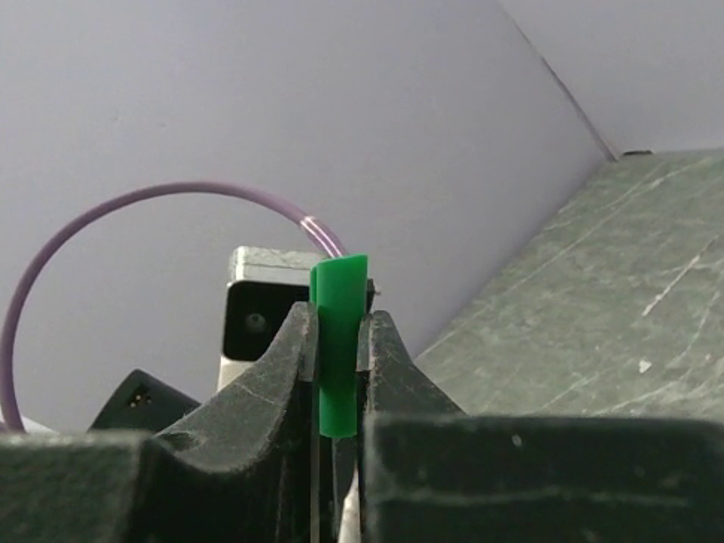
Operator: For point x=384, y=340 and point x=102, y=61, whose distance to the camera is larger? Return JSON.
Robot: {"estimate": "point x=102, y=61"}
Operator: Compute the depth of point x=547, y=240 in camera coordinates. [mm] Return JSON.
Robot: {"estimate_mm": 825}
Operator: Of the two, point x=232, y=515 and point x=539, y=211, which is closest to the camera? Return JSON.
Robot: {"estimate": "point x=232, y=515"}
